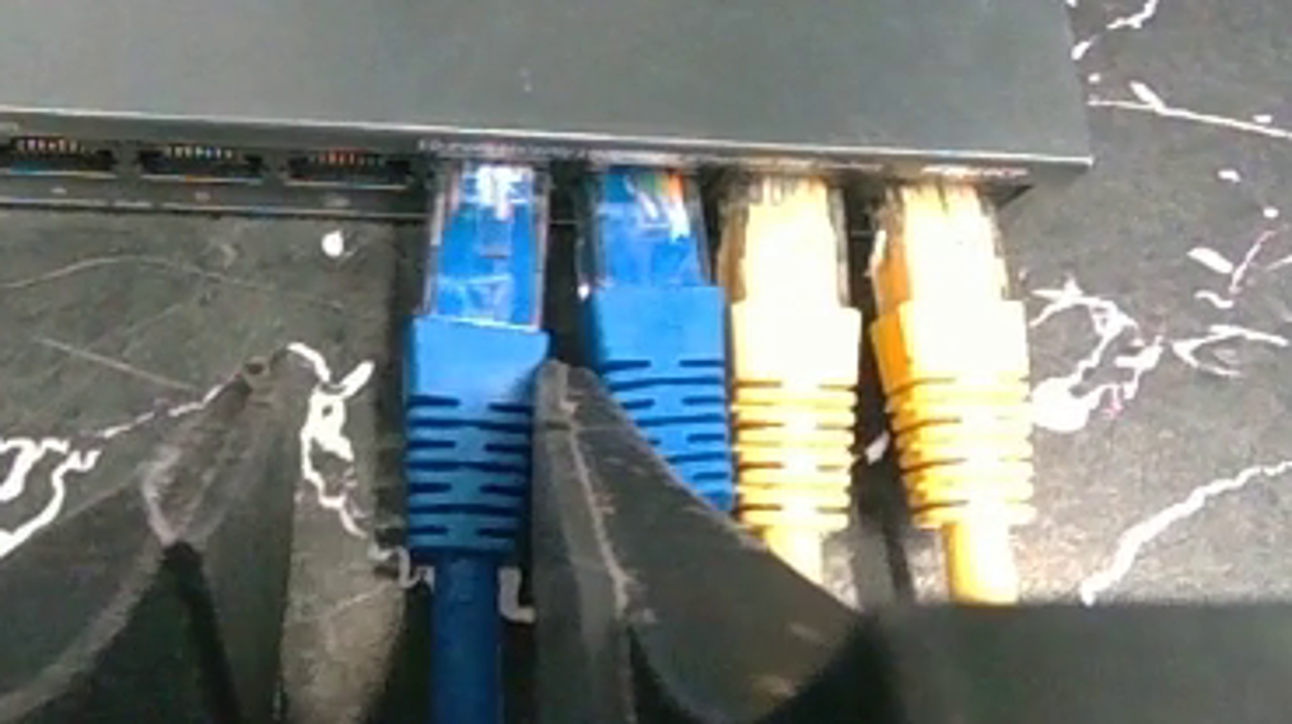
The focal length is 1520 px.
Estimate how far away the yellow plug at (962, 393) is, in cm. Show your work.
Real size ≈ 1.4 cm
Edge pixels: (885, 396), (1029, 391)
Size in pixels = √((1029 - 885)² + (396 - 391)²) = 144 px
Distance from the camera = focal length × real size / size in pixels = 1520 × 1.4 / 144 = 14.8 cm
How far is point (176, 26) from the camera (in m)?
0.141
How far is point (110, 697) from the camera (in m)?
0.081
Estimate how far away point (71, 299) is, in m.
0.157
